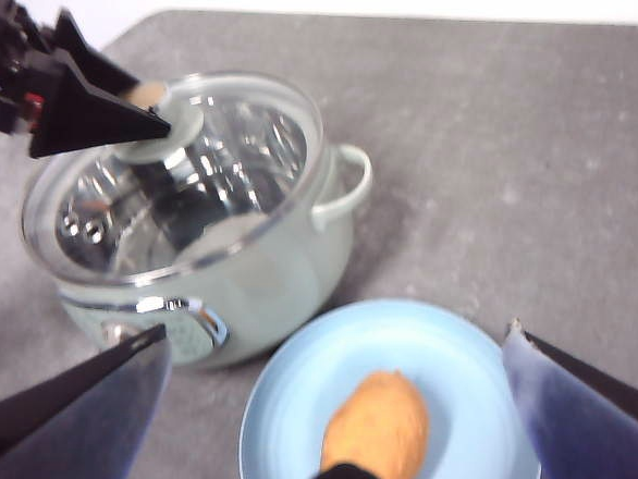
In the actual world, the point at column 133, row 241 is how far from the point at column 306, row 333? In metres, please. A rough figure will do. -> 0.19 metres
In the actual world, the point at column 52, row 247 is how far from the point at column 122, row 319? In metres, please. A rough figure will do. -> 0.09 metres
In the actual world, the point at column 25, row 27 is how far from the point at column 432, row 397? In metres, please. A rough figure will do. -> 0.37 metres
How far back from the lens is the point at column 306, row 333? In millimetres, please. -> 397 millimetres
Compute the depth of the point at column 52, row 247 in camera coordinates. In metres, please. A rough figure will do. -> 0.37 metres
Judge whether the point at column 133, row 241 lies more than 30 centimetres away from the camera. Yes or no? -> yes
